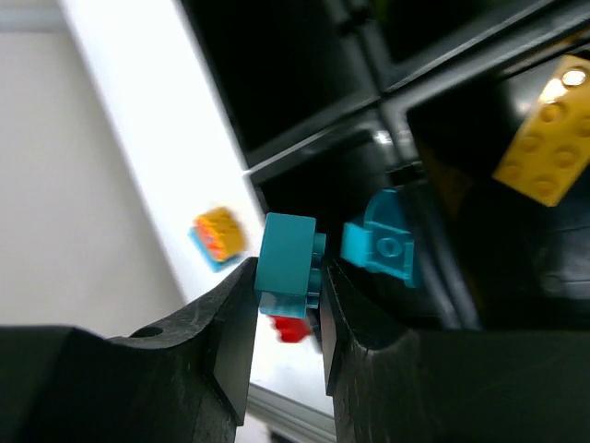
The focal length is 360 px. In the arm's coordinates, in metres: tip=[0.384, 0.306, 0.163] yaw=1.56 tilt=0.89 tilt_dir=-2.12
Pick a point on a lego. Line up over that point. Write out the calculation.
Lego: pixel (288, 281)
Spot straight below the gripper: (447, 185)
Offset right in the image ≈ 0.014 m (measured parallel to the ground, though from here the point appears left of the landing spot)
Offset up in the image ≈ 0.005 m (measured parallel to the ground, though from here the point appears below the landing spot)
Image right, in the arm's axes = (cos(yaw), sin(yaw)) = (cos(1.56), sin(1.56)) = (0.011, 1.000)
Image up, in the arm's axes = (-sin(yaw), cos(yaw)) = (-1.000, 0.011)
Move = offset right · image right + offset up · image up = 0.014 · (0.011, 1.000) + 0.005 · (-1.000, 0.011) = (-0.005, 0.014) m
Goal = tip + move = (0.384, 0.306) + (-0.005, 0.014) = (0.379, 0.320) m
Length of the move = √((-0.005)² + 0.014²) = 0.015 m
Lined up before the move (within 0.02 m)? 0.015 < 0.02, so yes
